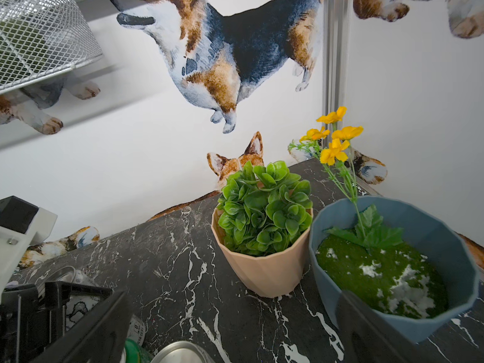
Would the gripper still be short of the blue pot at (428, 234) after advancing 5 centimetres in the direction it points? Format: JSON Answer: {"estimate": true}
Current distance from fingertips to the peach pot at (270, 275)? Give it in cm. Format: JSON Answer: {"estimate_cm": 17.7}
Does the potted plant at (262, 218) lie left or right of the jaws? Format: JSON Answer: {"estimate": "right"}
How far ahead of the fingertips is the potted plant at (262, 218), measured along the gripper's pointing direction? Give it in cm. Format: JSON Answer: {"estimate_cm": 14.7}
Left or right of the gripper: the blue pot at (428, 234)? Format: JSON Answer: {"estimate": "right"}
